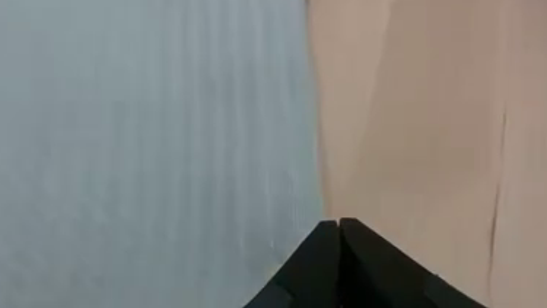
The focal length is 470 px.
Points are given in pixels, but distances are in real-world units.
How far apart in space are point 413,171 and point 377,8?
0.08 metres

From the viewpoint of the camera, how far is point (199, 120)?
0.535 feet

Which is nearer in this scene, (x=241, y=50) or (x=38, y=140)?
(x=38, y=140)

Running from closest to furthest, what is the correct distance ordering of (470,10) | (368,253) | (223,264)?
(368,253) → (223,264) → (470,10)

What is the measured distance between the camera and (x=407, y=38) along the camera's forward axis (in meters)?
0.19

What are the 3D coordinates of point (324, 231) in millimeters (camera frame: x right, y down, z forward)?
(11, 16, 97)

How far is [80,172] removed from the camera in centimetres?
15.2

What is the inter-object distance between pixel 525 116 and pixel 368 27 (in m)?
0.07

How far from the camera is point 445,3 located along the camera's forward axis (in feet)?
0.65

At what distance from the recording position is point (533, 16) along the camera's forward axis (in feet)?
0.64

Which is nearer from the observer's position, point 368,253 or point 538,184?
point 368,253

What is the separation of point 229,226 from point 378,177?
0.168 feet

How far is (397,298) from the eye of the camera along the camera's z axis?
0.07 metres

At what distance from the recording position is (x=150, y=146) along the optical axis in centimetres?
15.7

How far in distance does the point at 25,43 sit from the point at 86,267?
9.3 cm

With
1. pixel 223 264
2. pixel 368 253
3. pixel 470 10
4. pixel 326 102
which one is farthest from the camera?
pixel 470 10

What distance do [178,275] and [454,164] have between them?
0.10 metres

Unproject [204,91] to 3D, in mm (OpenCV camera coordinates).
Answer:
(-24, -22, 169)

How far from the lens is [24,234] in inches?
5.57

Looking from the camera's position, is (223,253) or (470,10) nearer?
(223,253)

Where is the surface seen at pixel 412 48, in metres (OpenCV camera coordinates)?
(0.055, -0.041, 0.184)

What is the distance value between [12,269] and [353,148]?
0.362 ft

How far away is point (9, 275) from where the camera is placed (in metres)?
0.14
